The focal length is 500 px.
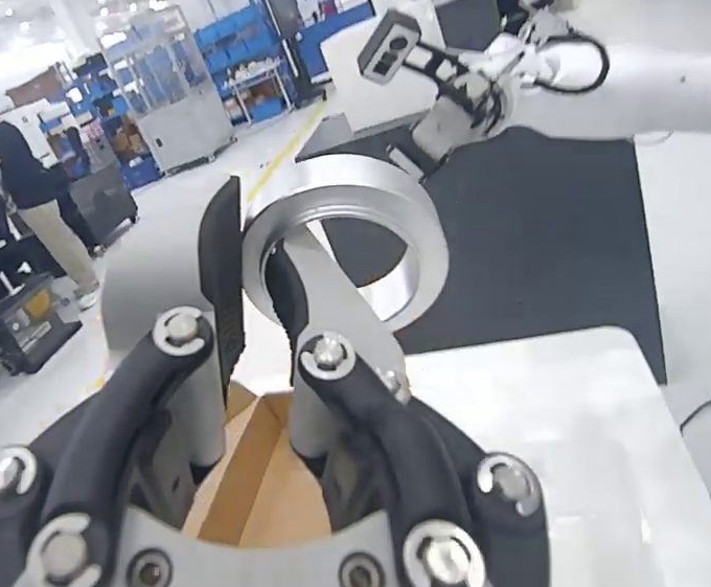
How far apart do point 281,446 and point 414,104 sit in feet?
2.84

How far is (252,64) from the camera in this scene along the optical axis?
5.37 meters

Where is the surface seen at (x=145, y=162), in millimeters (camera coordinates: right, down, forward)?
(-2615, -1628, 5856)

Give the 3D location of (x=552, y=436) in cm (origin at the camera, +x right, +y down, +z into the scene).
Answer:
(22.3, 16.2, 64.7)

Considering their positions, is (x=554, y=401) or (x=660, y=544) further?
(x=554, y=401)

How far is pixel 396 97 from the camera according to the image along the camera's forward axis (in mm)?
1220

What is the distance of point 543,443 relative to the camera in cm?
64.4

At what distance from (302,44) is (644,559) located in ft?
20.66

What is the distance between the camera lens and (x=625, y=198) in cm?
124.2

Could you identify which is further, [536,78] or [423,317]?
[423,317]

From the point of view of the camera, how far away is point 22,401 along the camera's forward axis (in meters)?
2.54

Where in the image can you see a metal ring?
(411,254)

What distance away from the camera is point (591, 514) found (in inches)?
22.05

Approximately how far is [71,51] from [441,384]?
717.8 cm

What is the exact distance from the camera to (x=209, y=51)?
16.511ft

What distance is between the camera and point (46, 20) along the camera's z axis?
5699 millimetres

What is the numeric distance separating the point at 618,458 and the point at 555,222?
2.619 feet
